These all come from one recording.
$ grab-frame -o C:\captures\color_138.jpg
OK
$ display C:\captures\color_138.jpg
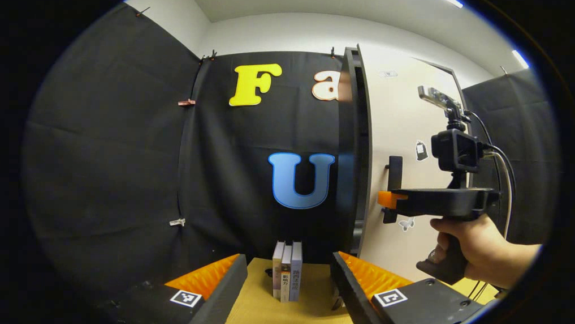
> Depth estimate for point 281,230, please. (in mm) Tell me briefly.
Maybe 831 millimeters.
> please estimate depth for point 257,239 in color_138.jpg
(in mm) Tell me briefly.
The depth is 846 millimeters.
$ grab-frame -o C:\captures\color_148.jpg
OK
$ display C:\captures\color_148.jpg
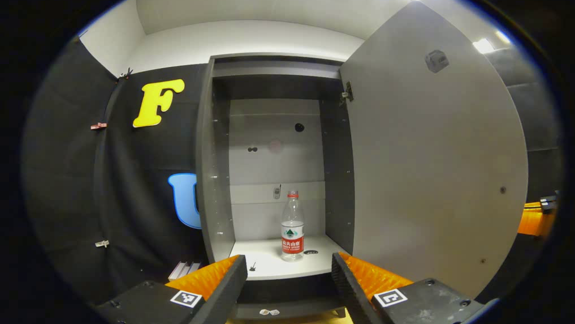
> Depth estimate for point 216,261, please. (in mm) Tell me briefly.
It's about 334 millimeters away.
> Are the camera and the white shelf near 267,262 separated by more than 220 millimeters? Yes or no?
Yes.
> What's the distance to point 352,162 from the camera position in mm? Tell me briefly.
The camera is 433 millimeters from point 352,162.
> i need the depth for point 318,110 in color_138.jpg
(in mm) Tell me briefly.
Point 318,110 in color_138.jpg sits about 873 millimeters away.
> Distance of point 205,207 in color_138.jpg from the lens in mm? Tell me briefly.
About 868 millimeters.
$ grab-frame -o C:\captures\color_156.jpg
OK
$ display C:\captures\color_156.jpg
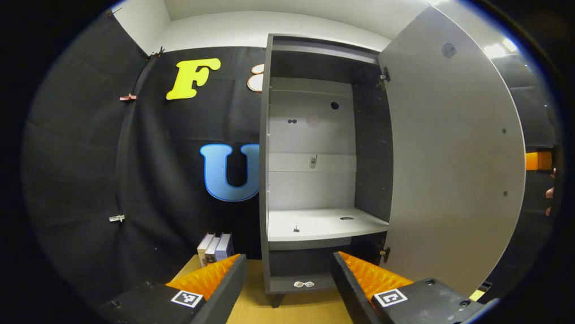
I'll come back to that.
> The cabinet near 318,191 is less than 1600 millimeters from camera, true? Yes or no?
Yes.
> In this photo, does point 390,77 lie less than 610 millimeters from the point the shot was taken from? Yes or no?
Yes.
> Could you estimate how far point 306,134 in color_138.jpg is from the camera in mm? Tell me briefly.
Point 306,134 in color_138.jpg sits about 859 millimeters away.
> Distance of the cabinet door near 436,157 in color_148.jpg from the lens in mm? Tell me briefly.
Maybe 189 millimeters.
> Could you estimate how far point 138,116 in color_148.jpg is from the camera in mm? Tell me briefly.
695 millimeters, roughly.
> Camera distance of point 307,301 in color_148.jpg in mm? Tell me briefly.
The depth is 411 millimeters.
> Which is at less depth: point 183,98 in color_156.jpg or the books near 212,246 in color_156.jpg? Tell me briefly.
The nearer one is the books near 212,246 in color_156.jpg.
